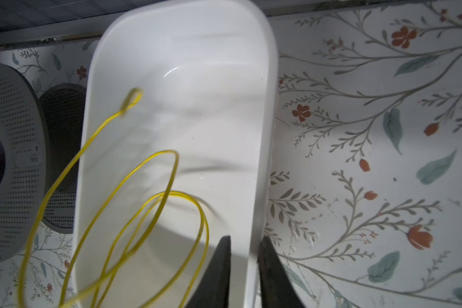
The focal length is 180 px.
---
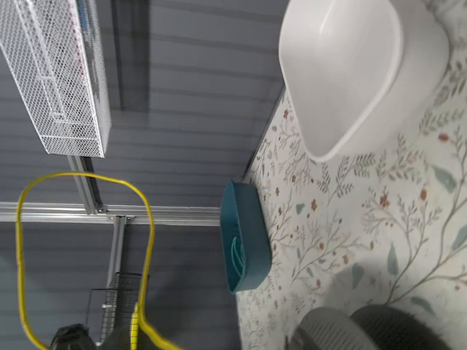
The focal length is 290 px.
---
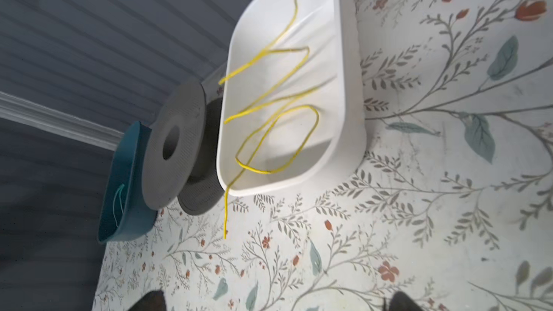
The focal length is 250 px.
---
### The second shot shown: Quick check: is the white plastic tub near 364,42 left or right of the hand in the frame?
right

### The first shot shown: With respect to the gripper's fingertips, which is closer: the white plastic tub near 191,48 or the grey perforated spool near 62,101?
the white plastic tub

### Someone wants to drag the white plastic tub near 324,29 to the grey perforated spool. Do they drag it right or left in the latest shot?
left

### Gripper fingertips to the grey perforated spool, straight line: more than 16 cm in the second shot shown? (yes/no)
yes

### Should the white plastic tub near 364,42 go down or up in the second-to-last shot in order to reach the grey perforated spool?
down

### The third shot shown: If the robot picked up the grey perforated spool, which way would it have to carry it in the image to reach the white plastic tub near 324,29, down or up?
up

